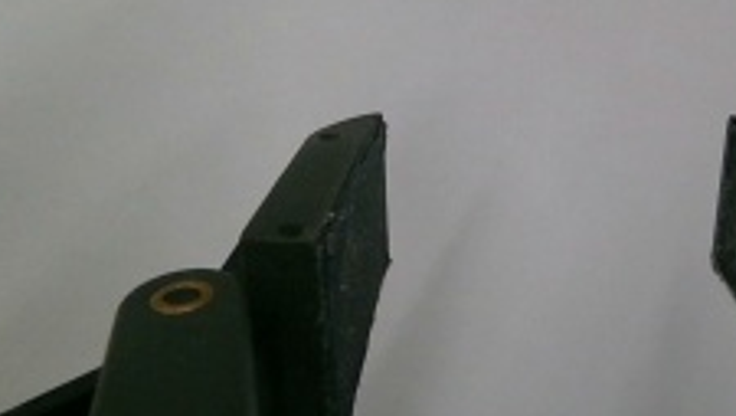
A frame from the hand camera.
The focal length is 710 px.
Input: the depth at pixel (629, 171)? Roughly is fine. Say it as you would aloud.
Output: eighteen centimetres
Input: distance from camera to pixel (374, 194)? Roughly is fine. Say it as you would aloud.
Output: ten centimetres
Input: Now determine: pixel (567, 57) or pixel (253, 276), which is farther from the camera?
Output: pixel (567, 57)
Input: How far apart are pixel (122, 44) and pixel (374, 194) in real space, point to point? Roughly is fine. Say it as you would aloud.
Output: eleven centimetres
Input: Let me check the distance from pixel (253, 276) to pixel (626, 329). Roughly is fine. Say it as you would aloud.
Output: twelve centimetres
